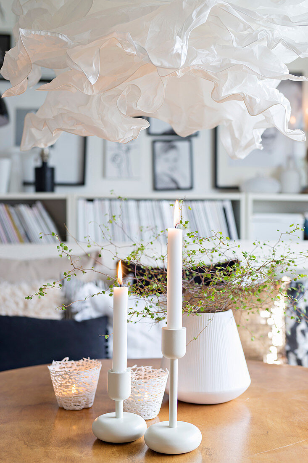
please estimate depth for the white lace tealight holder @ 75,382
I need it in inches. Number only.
44.1

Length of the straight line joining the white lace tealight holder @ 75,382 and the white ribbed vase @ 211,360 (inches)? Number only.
9.1

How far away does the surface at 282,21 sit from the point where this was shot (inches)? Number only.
39.7

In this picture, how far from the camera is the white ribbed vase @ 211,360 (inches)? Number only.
43.9

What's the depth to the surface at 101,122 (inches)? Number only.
44.7

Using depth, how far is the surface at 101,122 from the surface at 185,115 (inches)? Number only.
7.7

